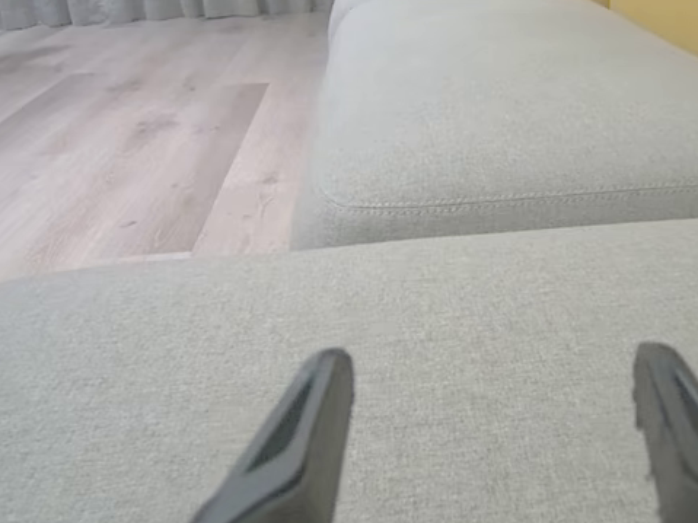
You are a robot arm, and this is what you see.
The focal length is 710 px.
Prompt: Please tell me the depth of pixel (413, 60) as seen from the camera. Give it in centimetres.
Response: Its depth is about 95.0 cm.

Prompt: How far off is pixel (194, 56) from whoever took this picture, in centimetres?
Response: Roughly 292.8 cm from the viewpoint.

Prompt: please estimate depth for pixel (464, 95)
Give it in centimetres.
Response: I'd estimate 78.3 cm.

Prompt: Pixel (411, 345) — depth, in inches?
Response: The camera is 13.6 in from pixel (411, 345).

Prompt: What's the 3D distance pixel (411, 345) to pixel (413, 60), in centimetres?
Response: My estimate is 68.0 cm.

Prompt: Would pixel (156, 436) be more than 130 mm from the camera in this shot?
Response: Yes.

